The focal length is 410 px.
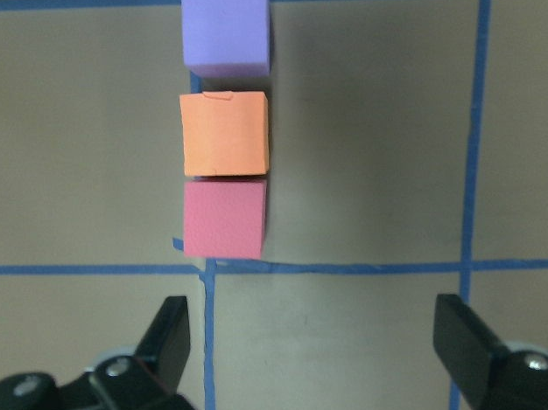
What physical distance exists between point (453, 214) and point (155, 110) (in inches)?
11.41

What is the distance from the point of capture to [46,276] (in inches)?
15.65

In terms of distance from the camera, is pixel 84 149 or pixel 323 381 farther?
pixel 323 381

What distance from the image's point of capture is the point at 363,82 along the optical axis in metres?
0.36

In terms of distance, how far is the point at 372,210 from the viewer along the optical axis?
381mm

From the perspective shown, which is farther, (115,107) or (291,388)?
(291,388)

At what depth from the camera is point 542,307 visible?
1.293ft

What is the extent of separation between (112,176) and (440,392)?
38.8cm

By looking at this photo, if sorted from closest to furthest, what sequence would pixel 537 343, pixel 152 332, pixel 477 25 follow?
pixel 152 332 < pixel 477 25 < pixel 537 343

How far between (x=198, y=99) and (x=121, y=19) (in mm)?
120

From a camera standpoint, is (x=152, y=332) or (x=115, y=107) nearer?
(x=152, y=332)

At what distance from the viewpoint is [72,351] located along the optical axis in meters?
0.41

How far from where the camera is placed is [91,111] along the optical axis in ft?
1.22

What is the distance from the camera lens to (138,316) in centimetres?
40.4

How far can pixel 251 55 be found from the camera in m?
0.30

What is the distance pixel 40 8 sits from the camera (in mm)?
356

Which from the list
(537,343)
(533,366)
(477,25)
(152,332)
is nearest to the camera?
(533,366)

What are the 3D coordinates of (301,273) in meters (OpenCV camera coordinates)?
(0.027, 0.066, 0.394)

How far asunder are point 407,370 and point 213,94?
32.4 centimetres

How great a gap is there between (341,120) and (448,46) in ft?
0.36

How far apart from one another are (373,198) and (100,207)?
25.5cm

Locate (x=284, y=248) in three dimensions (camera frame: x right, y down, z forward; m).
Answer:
(0.010, 0.042, 0.390)

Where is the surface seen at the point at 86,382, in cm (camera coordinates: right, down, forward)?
(-4.4, 4.2, 9.8)
